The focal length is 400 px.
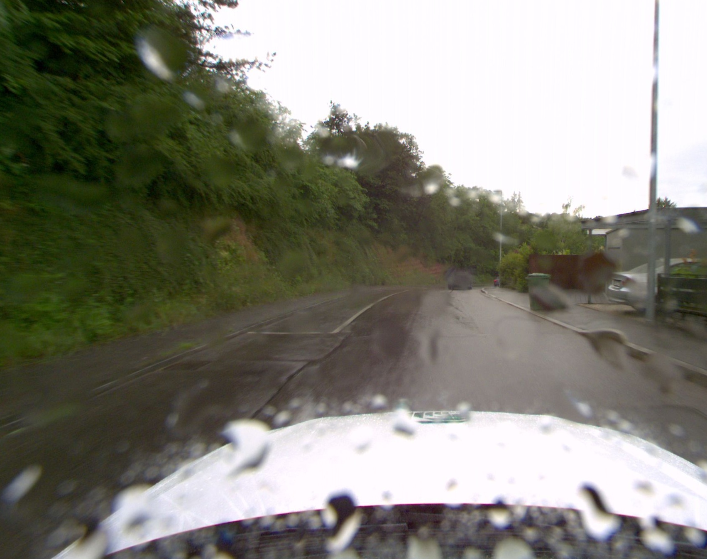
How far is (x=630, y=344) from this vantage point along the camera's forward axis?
5.67 meters

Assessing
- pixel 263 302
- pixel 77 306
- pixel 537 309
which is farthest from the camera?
pixel 263 302

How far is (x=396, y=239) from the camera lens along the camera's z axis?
152ft

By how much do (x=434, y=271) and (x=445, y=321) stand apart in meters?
47.3

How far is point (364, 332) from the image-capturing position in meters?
8.62

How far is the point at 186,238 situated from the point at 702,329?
454 inches

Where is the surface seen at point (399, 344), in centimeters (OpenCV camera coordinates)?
(88, 115, 731)

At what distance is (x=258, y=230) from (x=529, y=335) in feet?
37.4

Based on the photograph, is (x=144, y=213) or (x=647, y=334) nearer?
(x=647, y=334)

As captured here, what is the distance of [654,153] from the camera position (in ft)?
23.0

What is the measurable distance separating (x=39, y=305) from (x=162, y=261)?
120 inches

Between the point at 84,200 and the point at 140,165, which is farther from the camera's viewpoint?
the point at 140,165

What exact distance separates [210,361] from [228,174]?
8.62 meters

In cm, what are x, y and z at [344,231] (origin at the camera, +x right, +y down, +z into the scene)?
(-43, -359, 3045)

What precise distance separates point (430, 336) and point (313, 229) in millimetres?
18606

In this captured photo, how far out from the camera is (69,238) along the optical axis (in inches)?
314

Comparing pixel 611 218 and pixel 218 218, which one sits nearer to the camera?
pixel 611 218

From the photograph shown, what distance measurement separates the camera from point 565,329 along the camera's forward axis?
8.09m

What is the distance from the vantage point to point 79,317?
24.0 feet

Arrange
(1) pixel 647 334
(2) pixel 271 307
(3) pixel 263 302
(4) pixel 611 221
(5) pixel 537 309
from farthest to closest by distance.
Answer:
(3) pixel 263 302
(2) pixel 271 307
(5) pixel 537 309
(4) pixel 611 221
(1) pixel 647 334

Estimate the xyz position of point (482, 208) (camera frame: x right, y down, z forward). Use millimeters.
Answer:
(25565, -13839, 75464)

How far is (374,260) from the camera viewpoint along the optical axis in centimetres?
3505

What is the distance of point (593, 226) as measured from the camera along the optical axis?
38.0 feet
